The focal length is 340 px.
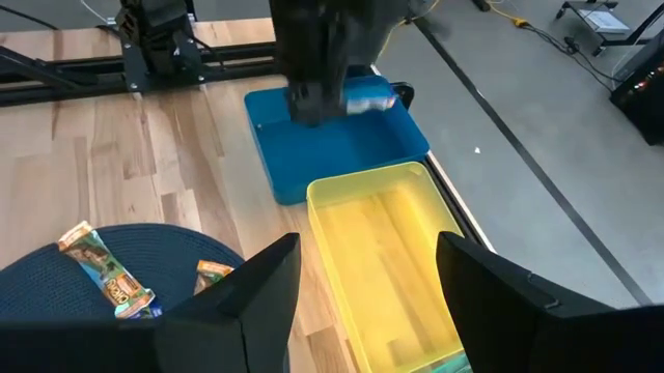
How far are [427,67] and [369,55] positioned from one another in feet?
6.566

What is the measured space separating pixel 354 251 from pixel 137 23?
46.2 centimetres

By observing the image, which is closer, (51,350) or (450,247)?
(51,350)

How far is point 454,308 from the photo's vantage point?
0.091 meters

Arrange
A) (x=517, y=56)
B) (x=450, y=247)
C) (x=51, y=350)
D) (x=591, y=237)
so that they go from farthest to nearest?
1. (x=517, y=56)
2. (x=591, y=237)
3. (x=450, y=247)
4. (x=51, y=350)

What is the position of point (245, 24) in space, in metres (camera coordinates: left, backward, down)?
(0.201, -0.716, -0.349)

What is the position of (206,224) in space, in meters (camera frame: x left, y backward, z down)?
(0.184, -0.467, 0.053)

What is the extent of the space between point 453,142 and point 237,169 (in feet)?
5.070

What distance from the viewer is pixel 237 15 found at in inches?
83.04

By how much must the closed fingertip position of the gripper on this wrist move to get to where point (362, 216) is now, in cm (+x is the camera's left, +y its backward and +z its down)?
(-2.6, -40.9, 2.7)

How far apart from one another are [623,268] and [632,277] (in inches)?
1.90

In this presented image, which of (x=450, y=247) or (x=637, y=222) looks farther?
(x=637, y=222)

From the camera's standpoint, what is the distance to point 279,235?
0.477m

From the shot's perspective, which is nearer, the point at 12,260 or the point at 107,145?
the point at 12,260

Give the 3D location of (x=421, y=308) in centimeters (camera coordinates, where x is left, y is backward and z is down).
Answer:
(-11.3, -45.5, 16.6)

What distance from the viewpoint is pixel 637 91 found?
216.1cm

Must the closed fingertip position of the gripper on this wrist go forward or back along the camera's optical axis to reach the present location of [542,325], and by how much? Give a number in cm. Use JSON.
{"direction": "back", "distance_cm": 5.2}

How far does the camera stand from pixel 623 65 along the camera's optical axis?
2.514 metres

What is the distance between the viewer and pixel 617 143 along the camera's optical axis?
2.086 m

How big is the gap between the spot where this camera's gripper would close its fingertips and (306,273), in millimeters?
365

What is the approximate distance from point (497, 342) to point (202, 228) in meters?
0.451

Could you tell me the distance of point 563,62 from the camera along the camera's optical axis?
8.244 feet

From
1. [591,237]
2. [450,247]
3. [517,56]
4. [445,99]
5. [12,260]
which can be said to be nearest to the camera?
[450,247]

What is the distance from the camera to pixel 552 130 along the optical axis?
2.047m

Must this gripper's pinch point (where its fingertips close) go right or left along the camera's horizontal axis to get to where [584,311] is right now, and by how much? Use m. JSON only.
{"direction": "right", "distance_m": 0.032}

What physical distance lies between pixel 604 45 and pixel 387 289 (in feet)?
10.082

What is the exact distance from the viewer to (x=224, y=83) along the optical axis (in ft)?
2.040
